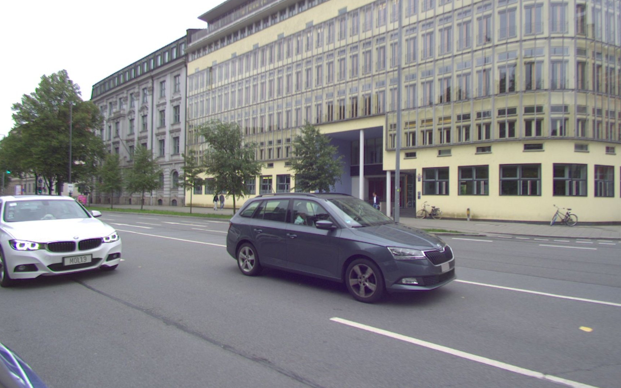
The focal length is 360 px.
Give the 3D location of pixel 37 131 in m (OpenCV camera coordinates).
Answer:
(-37.40, -8.30, 48.95)

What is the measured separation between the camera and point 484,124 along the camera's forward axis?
2327 cm

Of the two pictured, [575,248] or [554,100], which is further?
[554,100]

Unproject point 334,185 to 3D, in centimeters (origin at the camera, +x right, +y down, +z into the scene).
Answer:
(138, -49, 2119)

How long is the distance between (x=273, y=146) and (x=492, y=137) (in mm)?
19337

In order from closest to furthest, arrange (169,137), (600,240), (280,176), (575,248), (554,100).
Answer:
(575,248) < (600,240) < (554,100) < (280,176) < (169,137)

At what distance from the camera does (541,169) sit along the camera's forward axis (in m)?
21.9

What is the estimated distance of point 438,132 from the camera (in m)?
25.2

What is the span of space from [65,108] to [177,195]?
21.9 meters

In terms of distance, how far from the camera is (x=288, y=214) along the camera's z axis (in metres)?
7.30

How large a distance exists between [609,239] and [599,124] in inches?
410

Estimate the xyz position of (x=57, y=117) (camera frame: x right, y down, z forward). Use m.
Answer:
(-37.17, -10.91, 52.46)

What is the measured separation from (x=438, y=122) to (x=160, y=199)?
40.6m

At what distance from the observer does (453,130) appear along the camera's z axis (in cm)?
2432

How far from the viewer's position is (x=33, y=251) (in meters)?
6.53

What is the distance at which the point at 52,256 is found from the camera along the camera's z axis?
21.7ft

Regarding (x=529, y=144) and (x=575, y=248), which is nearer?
(x=575, y=248)

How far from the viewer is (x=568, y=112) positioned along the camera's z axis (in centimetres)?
2157

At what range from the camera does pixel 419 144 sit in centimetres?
2607

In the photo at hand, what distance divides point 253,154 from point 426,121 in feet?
40.9

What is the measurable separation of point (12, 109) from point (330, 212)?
61779mm

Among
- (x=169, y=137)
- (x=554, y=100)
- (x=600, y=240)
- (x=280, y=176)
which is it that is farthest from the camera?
(x=169, y=137)

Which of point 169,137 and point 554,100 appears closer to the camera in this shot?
point 554,100
